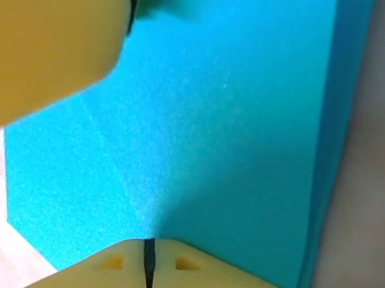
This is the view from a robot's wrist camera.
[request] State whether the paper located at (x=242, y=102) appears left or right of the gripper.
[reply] right
